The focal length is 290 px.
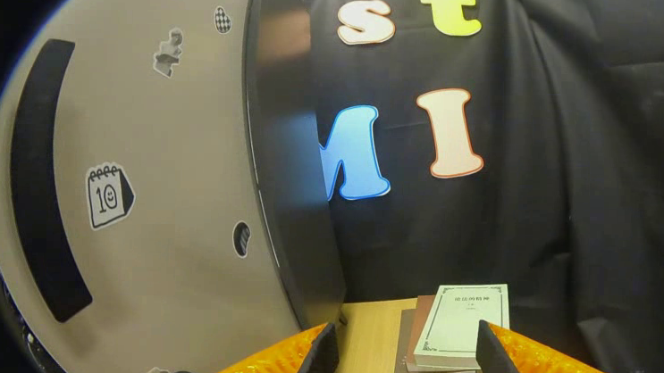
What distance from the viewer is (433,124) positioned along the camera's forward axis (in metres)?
0.760

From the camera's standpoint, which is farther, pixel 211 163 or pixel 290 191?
pixel 290 191

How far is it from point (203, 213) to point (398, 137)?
0.634 meters

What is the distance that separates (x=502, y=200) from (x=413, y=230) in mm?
286

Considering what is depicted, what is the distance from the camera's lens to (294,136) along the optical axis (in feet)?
1.674

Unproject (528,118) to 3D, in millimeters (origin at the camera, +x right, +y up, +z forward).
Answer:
(541, 239, 645)

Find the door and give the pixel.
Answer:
(145, 203)

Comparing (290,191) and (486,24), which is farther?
(486,24)

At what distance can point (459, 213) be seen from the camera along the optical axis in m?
0.748

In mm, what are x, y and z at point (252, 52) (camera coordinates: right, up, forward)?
(-126, 216, 357)

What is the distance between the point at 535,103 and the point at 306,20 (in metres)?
0.687

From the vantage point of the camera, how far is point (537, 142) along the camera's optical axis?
631 mm

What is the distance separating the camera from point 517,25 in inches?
25.26

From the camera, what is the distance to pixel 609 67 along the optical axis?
384 millimetres

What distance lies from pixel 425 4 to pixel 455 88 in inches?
15.53

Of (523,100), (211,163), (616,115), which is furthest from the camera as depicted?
(523,100)

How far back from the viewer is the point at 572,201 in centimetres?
52.6

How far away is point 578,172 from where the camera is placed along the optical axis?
50.1cm
